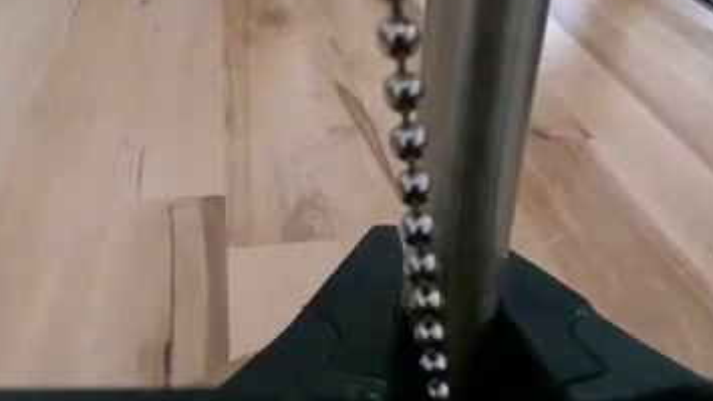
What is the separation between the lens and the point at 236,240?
231 millimetres

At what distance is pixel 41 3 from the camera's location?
1.191ft

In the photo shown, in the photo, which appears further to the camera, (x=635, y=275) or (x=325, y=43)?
(x=325, y=43)

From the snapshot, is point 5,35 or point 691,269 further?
point 5,35

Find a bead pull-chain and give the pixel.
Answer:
[407, 119]

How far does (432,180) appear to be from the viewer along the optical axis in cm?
6.6

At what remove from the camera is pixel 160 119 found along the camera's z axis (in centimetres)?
28.1

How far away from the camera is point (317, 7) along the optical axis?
38.9 centimetres

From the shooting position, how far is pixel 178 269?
0.219 meters

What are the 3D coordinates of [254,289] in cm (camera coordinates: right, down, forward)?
(-3.3, 2.8, 21.6)

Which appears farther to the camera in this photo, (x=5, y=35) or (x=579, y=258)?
(x=5, y=35)

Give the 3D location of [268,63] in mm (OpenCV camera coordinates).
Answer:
(-44, -70, 329)

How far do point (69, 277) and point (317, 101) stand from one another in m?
0.136

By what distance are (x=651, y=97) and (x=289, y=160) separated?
0.195 meters

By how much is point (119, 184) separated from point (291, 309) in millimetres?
87

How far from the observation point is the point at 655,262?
9.31 inches

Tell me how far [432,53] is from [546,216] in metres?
0.204

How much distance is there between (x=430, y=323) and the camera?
69 millimetres
